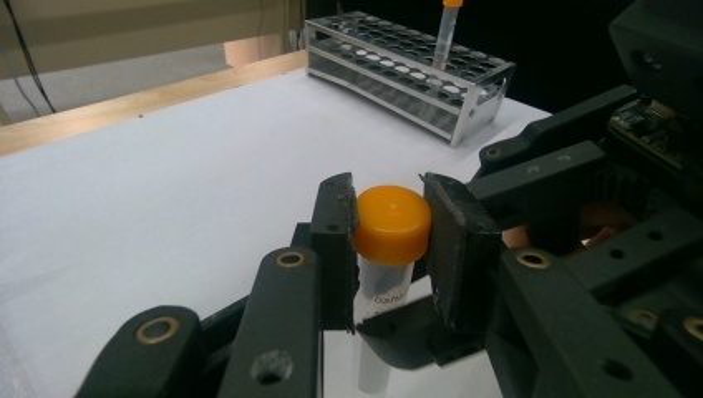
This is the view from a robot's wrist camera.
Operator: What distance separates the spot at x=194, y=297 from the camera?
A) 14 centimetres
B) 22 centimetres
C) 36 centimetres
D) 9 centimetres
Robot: B
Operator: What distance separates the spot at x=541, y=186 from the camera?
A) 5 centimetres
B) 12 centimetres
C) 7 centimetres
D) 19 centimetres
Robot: B
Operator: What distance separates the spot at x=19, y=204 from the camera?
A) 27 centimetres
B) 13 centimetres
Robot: A
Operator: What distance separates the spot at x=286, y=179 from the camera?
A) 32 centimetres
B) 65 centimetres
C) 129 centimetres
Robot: A
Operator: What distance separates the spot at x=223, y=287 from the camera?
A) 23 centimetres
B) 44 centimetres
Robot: A
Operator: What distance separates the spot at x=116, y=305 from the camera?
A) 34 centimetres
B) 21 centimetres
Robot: B
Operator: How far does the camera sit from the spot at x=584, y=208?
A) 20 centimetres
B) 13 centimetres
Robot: B
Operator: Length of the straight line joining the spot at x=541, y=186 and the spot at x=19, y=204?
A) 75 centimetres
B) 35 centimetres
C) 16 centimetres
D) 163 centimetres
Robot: B
